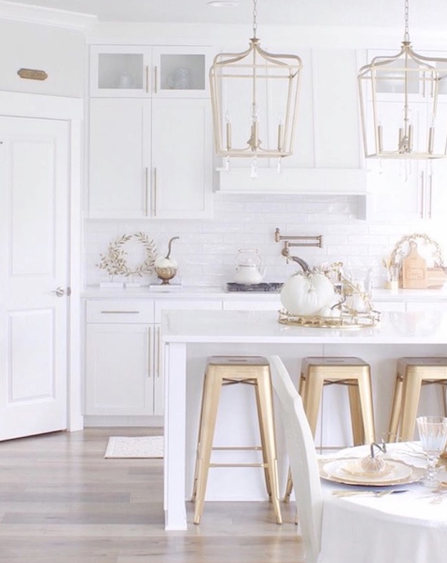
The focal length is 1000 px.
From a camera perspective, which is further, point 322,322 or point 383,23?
point 383,23

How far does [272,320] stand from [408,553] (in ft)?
8.74

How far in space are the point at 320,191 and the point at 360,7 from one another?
1.22 meters

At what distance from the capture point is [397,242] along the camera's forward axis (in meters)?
7.10

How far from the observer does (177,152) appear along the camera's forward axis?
22.1 feet

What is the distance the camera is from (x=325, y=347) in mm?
4802

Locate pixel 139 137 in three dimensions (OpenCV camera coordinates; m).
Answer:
(-0.56, -0.96, 6.72)

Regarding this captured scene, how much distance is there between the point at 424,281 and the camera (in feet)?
22.7

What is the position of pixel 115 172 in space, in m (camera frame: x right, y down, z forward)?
(-0.72, -0.73, 6.71)

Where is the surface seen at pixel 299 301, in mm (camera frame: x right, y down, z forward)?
(352, 92, 4637)

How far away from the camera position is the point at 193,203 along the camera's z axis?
6.78 meters

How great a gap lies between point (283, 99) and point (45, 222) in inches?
70.7

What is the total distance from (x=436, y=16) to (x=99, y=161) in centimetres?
236

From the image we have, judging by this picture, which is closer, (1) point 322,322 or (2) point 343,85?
(1) point 322,322

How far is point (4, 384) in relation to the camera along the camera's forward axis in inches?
241

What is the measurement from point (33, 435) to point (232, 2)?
115 inches

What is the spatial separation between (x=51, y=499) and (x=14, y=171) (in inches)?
86.0

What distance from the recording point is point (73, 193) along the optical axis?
640 cm

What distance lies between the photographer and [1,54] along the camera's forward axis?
608 cm

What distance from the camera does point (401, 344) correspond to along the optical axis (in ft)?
15.6
